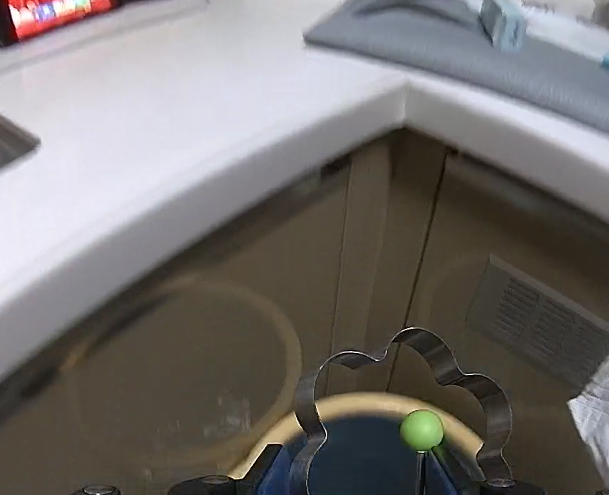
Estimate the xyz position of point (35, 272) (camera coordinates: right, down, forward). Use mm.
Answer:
(-122, 7, 222)

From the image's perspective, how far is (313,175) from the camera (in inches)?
15.04

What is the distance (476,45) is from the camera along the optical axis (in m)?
0.459

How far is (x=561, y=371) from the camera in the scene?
1.474ft

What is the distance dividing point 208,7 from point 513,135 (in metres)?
0.394

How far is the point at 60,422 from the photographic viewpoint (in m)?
0.274

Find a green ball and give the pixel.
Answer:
[425, 430]

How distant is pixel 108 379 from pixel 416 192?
1.018 feet

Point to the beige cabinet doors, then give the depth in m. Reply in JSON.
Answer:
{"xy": [232, 309], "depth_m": 0.377}

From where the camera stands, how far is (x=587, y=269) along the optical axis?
39.0 centimetres

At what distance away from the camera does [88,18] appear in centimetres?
56.4

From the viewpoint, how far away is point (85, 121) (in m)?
0.341

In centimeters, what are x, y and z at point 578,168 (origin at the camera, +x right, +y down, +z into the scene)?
(19.0, -6.1, 34.0)

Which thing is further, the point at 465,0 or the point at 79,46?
the point at 465,0

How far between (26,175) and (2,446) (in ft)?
0.504

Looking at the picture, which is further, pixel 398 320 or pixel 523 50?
pixel 398 320

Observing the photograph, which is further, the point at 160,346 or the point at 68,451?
the point at 160,346

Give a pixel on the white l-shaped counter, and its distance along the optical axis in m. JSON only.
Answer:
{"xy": [205, 88], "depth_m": 0.379}

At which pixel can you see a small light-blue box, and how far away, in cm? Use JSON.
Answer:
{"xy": [503, 17], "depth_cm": 47.6}

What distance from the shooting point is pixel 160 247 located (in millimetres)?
276

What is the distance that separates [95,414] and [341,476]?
1.298 feet
